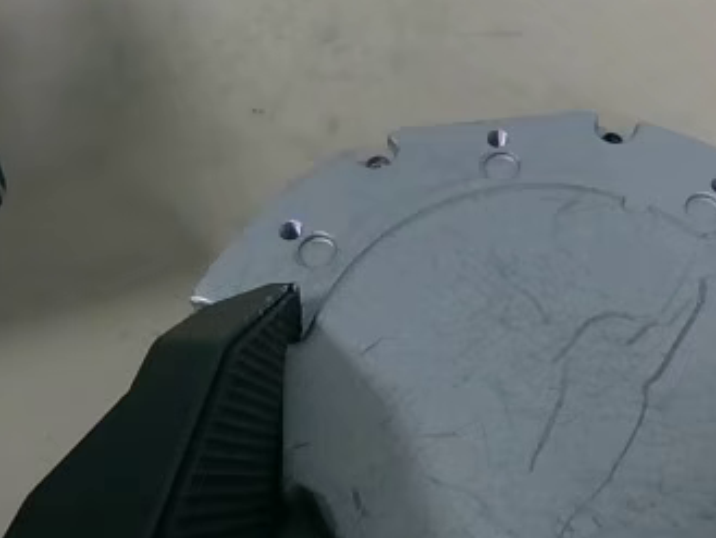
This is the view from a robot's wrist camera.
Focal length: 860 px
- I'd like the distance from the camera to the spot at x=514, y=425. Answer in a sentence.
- I'd say 9.0 cm.
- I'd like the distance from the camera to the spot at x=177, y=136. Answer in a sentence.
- I'd say 17.1 cm.
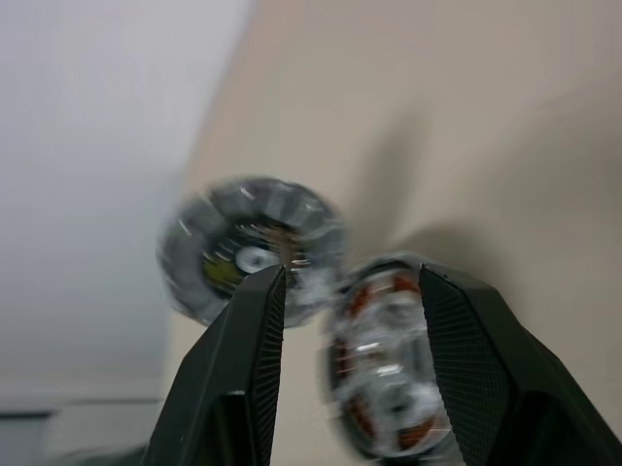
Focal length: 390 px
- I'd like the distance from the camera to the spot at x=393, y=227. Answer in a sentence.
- I'd say 19.9 cm.
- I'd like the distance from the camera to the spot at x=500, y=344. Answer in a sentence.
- I'd say 6.6 cm.
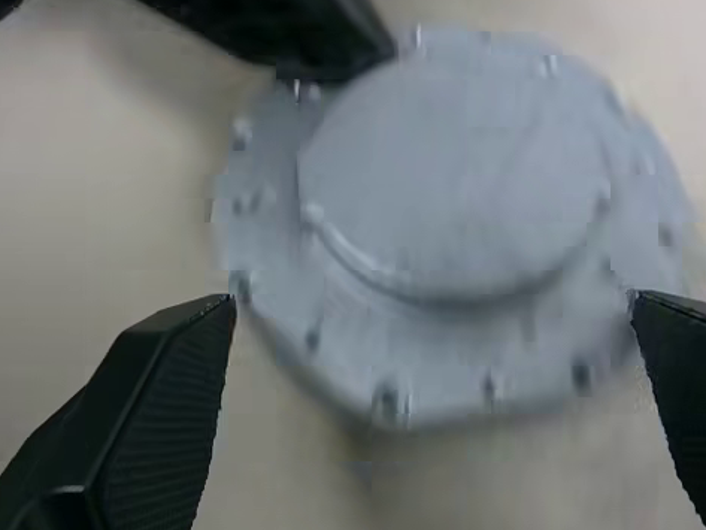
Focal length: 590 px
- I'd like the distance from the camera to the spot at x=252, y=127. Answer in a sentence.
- I'd say 13.4 cm.
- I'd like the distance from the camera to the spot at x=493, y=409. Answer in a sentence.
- I'd say 10.5 cm.
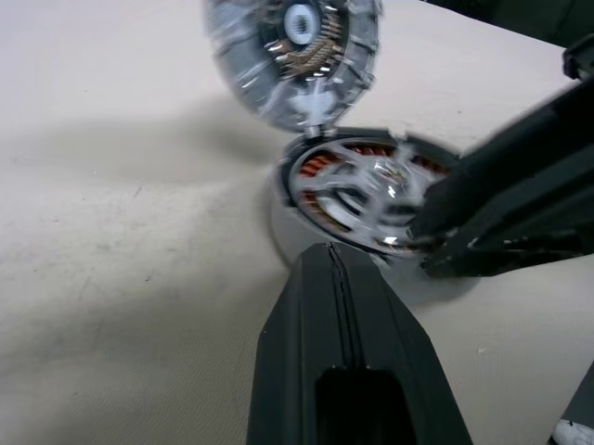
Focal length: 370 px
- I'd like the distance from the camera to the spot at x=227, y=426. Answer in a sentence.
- I'd say 9.3 cm.
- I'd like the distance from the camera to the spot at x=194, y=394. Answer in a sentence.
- I'd say 9.7 cm.
